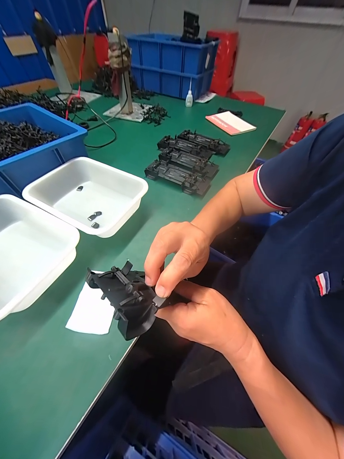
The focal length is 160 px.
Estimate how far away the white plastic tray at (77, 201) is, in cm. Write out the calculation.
Endpoints: (46, 174), (131, 216)
Real size ~ 23.6 cm
Apparent size = sqrt((131 - 46)**2 + (216 - 174)**2) = 95 px
Distance from the camera = focal length * real size / apparent size = 160 * 23.6 / 95 = 39.7 cm
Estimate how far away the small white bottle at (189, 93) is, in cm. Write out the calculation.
Endpoints: (191, 78), (188, 107)
Real size ~ 15.1 cm
Apparent size = sqrt((191 - 188)**2 + (107 - 78)**2) = 29 px
Distance from the camera = focal length * real size / apparent size = 160 * 15.1 / 29 = 83.3 cm
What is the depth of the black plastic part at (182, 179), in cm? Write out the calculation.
Endpoints: (147, 167), (208, 190)
Real size ~ 19.9 cm
Apparent size = sqrt((208 - 147)**2 + (190 - 167)**2) = 65 px
Distance from the camera = focal length * real size / apparent size = 160 * 19.9 / 65 = 49.0 cm
